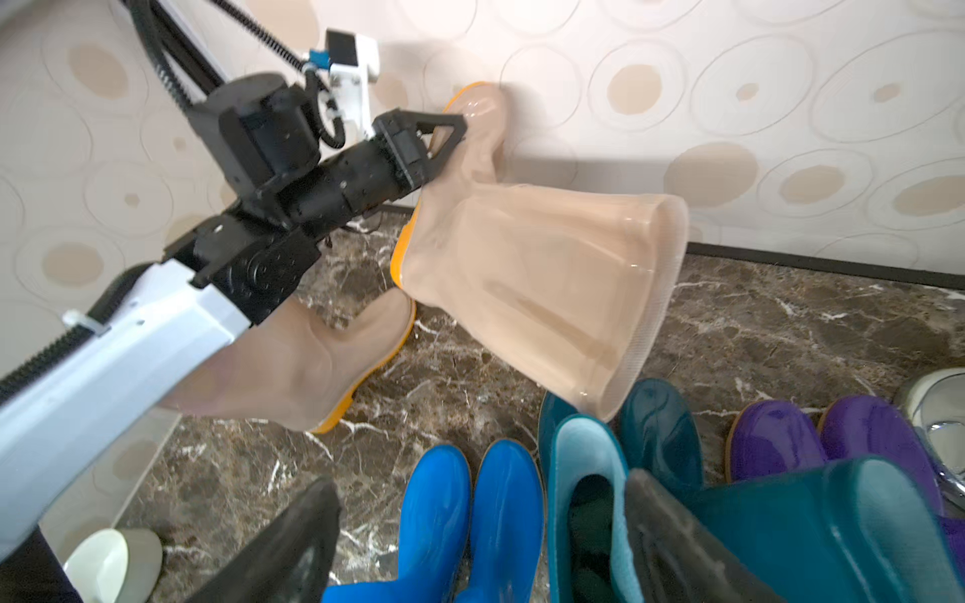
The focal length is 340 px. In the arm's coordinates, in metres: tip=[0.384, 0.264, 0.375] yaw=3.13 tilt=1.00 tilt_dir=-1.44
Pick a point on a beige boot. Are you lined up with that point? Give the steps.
Beige boot: pixel (289, 373)
Where the gripper would land, going straight down: (545, 503)
Offset right in the image ≈ -0.276 m
Offset up in the image ≈ 0.120 m
Image right, in the arm's axes = (cos(yaw), sin(yaw)) = (cos(3.13), sin(3.13)) = (-1.000, 0.012)
Image up, in the arm's axes = (-sin(yaw), cos(yaw)) = (-0.012, -1.000)
Move = offset right · image right + offset up · image up = -0.276 · (-1.000, 0.012) + 0.120 · (-0.012, -1.000) = (0.275, -0.123) m
Goal = tip + move = (0.384, 0.264) + (0.275, -0.123) = (0.659, 0.141) m
Length of the move = √(0.275² + (-0.123)²) = 0.301 m
Lined up (within 0.02 m)? 0.301 ≥ 0.02, so no
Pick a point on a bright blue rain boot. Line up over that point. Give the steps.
Bright blue rain boot: pixel (433, 524)
Where the gripper would land, going straight down: (545, 503)
Offset right in the image ≈ -0.122 m
Offset up in the image ≈ -0.019 m
Image right, in the arm's axes = (cos(yaw), sin(yaw)) = (cos(3.13), sin(3.13)) = (-1.000, 0.012)
Image up, in the arm's axes = (-sin(yaw), cos(yaw)) = (-0.012, -1.000)
Move = offset right · image right + offset up · image up = -0.122 · (-1.000, 0.012) + (-0.019) · (-0.012, -1.000) = (0.122, 0.018) m
Goal = tip + move = (0.384, 0.264) + (0.122, 0.018) = (0.506, 0.282) m
Length of the move = √(0.122² + 0.018²) = 0.123 m
Already lined up (within 0.02 m)? 0.123 ≥ 0.02, so no
